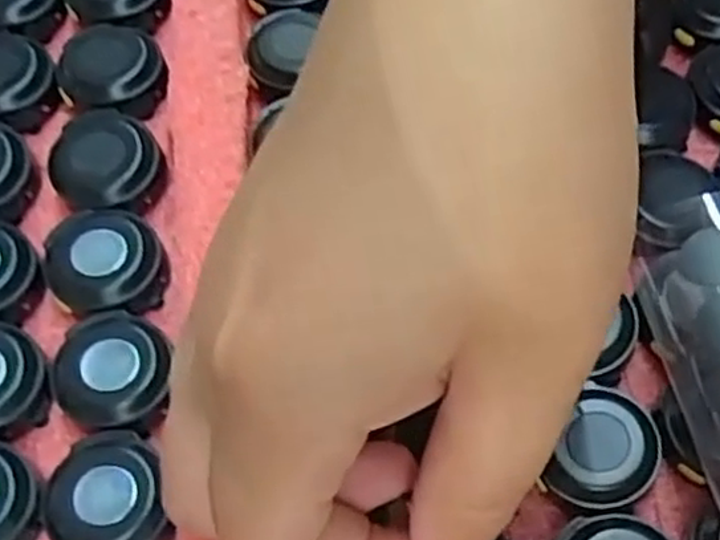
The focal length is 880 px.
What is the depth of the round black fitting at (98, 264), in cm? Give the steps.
Edge pixels: (42, 264), (169, 264)
Physical span: about 3.3 cm
Span in the image = 169 - 42 = 127 px
Distance = focal length * physical span / span in the image = 880 * 3.3 / 127 = 22.9 cm
